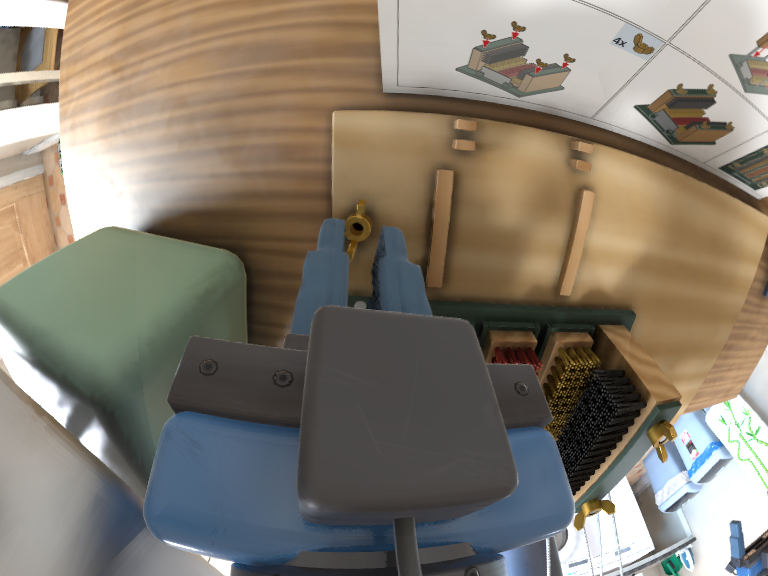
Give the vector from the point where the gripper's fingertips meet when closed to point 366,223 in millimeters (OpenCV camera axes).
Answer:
(2, -19, 34)

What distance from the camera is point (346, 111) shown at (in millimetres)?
170

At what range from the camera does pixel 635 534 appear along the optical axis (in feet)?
4.013

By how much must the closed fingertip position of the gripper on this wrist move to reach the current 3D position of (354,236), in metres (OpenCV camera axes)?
(-0.006, -0.011, 0.039)

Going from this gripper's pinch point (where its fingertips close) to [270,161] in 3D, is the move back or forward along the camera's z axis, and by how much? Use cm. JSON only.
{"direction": "forward", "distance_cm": 4.6}

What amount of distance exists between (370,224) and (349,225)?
0.013m

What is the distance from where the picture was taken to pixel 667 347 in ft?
0.772

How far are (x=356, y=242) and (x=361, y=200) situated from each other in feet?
0.092

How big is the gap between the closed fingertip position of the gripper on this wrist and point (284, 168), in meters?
0.098

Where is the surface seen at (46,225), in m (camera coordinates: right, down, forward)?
(-2.045, -0.379, 1.098)

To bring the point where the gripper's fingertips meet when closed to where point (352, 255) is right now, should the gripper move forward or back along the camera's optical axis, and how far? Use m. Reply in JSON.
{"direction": "forward", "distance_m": 0.035}

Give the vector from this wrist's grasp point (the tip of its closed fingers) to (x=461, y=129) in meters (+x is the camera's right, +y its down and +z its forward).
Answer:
(0.057, -0.070, 0.005)

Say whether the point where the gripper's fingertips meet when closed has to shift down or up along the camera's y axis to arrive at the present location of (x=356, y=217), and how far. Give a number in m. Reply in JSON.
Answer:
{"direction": "up", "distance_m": 0.022}

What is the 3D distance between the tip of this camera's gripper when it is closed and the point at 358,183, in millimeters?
56

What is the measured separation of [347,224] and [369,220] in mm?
14

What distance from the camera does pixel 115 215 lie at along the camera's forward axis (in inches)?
8.82

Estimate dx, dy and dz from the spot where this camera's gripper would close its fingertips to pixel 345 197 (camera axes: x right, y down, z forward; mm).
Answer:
(-12, -37, 39)

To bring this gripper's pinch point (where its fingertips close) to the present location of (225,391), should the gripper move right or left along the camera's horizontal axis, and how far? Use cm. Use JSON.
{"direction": "left", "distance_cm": 2.2}

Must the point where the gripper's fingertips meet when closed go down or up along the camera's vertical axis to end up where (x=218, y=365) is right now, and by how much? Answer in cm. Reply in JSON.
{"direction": "down", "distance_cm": 3.8}

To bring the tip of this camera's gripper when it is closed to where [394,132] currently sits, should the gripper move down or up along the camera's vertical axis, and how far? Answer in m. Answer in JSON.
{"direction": "up", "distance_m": 0.073}
